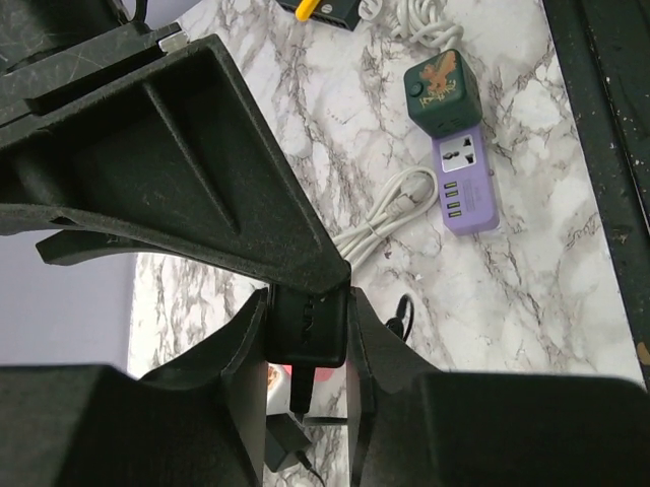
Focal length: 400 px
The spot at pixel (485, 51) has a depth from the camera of 17.5 inches.
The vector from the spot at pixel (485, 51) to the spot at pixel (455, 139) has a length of 4.8 inches.
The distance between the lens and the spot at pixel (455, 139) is 16.3 inches.
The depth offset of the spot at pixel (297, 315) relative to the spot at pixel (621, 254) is -8.5 inches.
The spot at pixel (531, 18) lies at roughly 16.7 inches from the camera.
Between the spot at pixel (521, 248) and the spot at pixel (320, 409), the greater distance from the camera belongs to the spot at pixel (320, 409).
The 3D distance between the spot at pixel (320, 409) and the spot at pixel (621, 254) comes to 13.7 inches.
